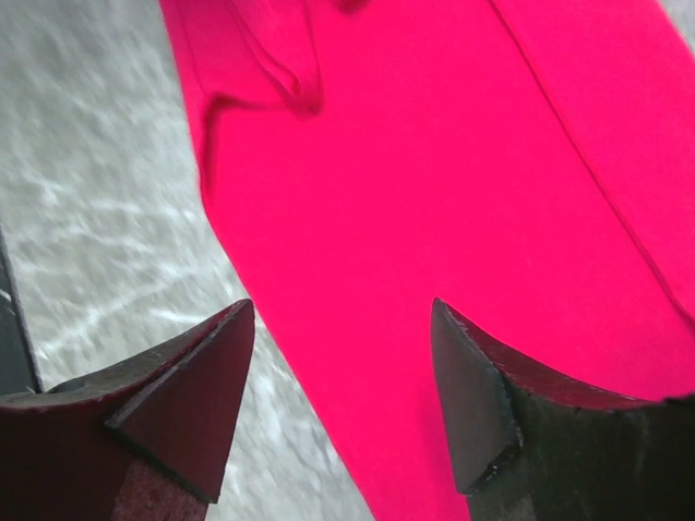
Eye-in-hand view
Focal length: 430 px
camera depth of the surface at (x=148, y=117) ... 33.8 centimeters.
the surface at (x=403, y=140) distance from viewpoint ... 31.4 centimeters.
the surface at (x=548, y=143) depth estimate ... 30.3 centimeters.
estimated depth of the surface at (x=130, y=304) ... 33.5 centimeters.
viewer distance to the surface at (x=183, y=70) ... 33.2 centimeters.
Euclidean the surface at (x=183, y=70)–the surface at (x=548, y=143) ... 28.0 centimeters.
